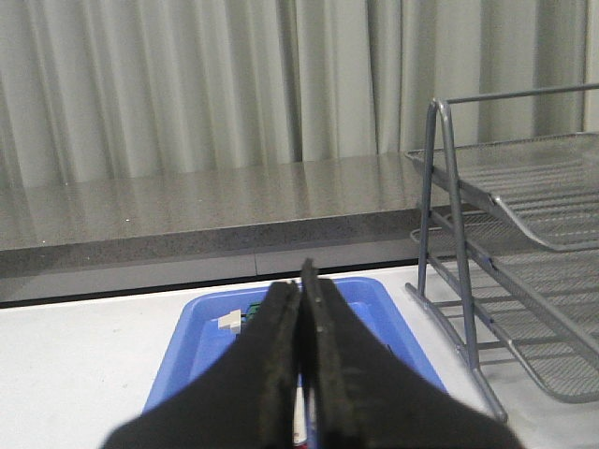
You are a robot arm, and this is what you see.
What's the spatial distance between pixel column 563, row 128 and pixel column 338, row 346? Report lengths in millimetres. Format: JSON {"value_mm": 1519}
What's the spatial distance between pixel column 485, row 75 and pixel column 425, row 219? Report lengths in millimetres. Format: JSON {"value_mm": 932}
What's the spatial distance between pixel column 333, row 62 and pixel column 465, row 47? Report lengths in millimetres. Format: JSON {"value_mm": 369}
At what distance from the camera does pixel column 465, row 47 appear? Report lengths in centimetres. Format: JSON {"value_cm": 128.5}
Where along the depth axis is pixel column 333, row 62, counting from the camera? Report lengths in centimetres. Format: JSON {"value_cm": 127.9}
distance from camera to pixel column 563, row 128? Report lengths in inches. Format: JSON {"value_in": 53.8}
